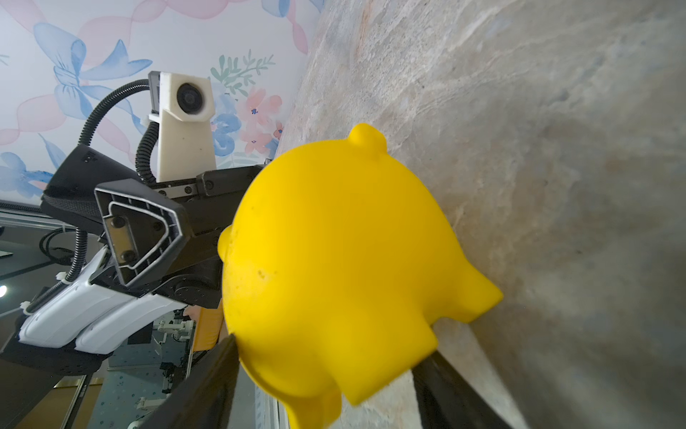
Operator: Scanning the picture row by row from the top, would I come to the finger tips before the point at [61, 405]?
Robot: Yes.
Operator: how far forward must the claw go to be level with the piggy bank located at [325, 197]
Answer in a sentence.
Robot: The axial distance from the jaws to the piggy bank located at [325, 197] is 0.6 inches.
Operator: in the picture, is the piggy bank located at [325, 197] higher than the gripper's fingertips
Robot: Yes.
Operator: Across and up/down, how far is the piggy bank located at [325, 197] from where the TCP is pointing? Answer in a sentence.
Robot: For the TCP to aim directly at the piggy bank located at [325, 197], the required in-plane correction is 0.1 inches to the left and 2.2 inches up.
